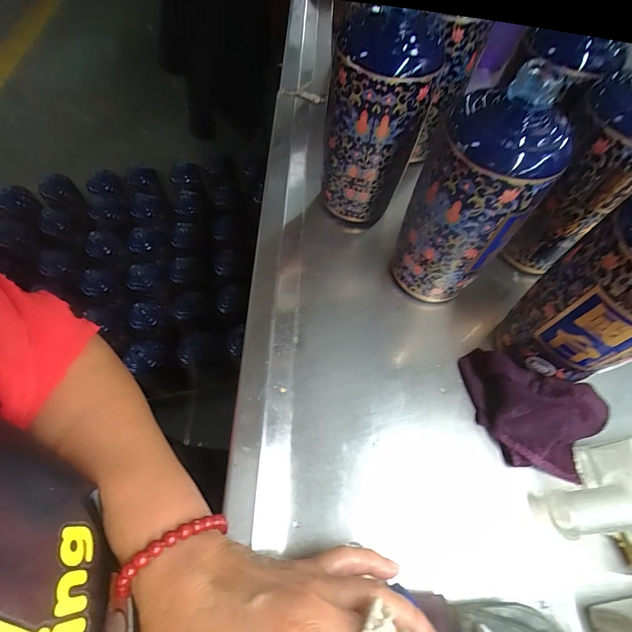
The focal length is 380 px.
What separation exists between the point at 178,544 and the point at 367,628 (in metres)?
0.102

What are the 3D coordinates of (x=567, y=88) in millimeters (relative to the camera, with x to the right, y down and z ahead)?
(202, -183, 307)

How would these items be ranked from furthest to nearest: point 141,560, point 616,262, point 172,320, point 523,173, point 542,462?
point 172,320, point 542,462, point 523,173, point 616,262, point 141,560

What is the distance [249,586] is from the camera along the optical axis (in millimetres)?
186

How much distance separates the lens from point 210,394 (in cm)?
85.3

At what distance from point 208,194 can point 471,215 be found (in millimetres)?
880

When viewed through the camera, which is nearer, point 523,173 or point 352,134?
point 523,173

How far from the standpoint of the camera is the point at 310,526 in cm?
27.0

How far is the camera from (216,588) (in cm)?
18.3

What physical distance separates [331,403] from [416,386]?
75 mm

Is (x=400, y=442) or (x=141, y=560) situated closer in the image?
(x=141, y=560)

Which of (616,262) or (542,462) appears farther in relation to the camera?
(542,462)

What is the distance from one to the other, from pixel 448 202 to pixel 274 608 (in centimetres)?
25.4

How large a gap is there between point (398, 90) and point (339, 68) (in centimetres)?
5.0

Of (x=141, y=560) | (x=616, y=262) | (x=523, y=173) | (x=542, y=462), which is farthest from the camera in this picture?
(x=542, y=462)

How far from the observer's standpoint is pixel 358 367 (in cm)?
32.8

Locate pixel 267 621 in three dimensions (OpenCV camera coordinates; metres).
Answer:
(-0.022, 0.137, 0.171)

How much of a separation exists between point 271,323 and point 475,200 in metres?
0.185

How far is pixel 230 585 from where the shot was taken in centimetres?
18.5

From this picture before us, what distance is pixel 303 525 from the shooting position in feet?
0.884

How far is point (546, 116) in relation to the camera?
231 millimetres

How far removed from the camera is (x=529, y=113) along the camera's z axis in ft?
0.755

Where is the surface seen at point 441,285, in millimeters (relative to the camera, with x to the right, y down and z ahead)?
(109, -27, 331)
